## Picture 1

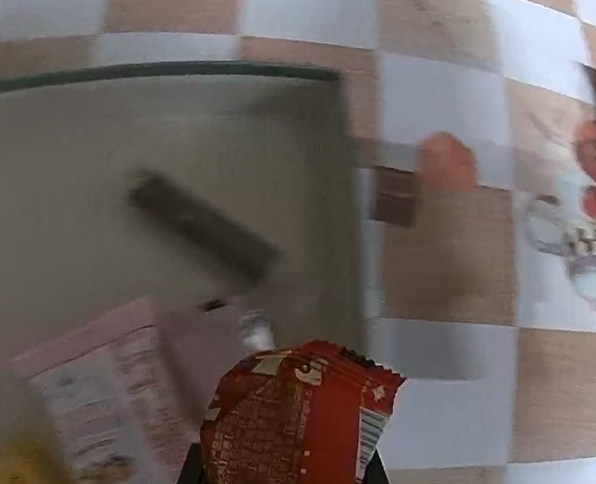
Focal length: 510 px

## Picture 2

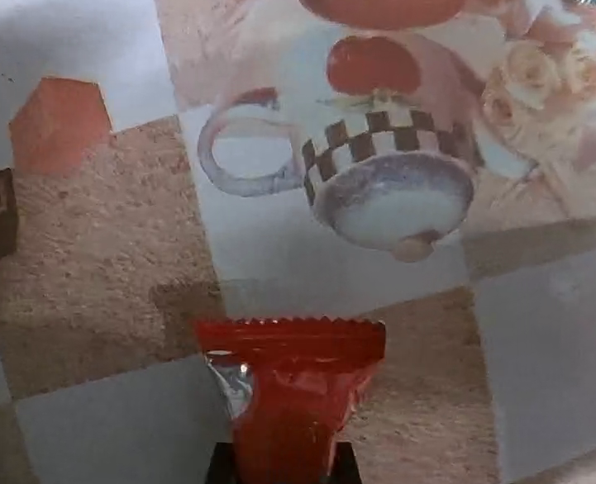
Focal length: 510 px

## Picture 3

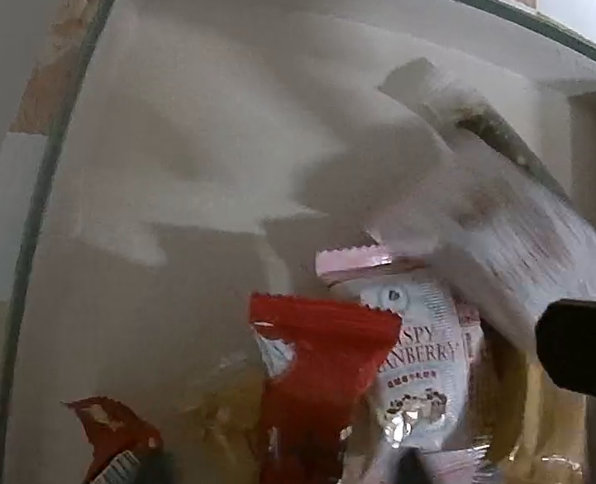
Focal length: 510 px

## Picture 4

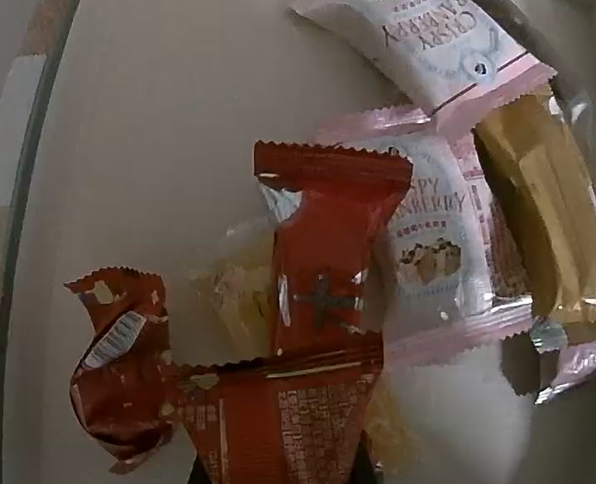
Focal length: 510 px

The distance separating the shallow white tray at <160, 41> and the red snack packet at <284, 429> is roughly 14.7 centimetres.
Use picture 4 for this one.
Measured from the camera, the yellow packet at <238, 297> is 14.5 centimetres away.
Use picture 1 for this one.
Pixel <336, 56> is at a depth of 23.6 centimetres.
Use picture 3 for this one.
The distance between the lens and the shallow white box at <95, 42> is 14.9 centimetres.
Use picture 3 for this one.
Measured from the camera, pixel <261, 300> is 13.5 centimetres away.
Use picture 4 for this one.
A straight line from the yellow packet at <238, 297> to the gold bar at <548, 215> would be 9.9 centimetres long.
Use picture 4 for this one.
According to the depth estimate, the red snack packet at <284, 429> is 9.5 centimetres from the camera.
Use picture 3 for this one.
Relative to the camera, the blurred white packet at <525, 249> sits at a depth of 15.0 centimetres.
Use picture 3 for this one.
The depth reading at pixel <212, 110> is 17.8 centimetres.
